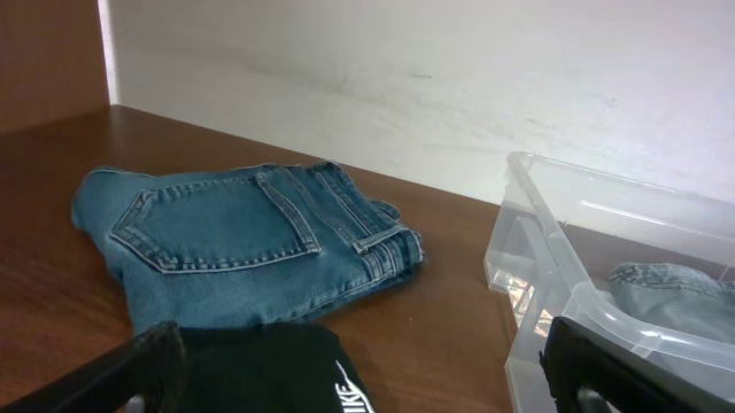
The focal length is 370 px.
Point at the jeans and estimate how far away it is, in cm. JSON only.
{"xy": [244, 247], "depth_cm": 31.1}
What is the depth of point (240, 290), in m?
0.280
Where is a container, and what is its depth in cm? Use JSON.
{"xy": [588, 219], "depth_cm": 42.5}
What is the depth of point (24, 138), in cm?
51.1
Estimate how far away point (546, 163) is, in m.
0.395
